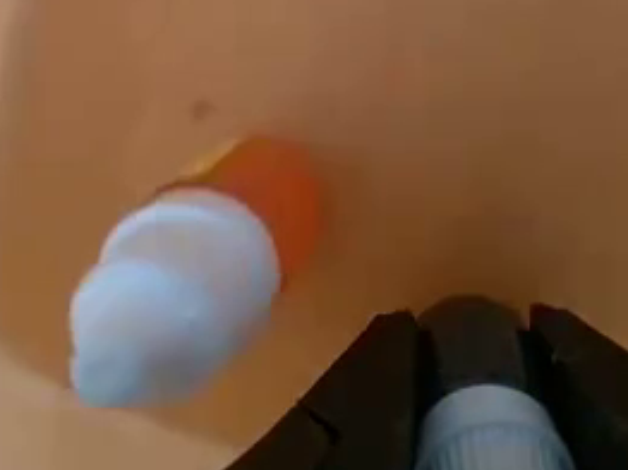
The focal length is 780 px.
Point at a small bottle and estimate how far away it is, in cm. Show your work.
Pixel: (207, 248)
Opposite edges: (131, 214), (252, 334)
Size in pixels = √((252 − 131)² + (334 − 214)²) = 170 px
Physical size ≈ 1.7 cm
Distance from the camera = focal length × physical size ÷ size in pixels = 780 × 1.7 ÷ 170 = 7.8 cm
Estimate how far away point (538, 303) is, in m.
0.11
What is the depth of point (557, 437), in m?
0.08
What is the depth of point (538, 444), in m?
0.08
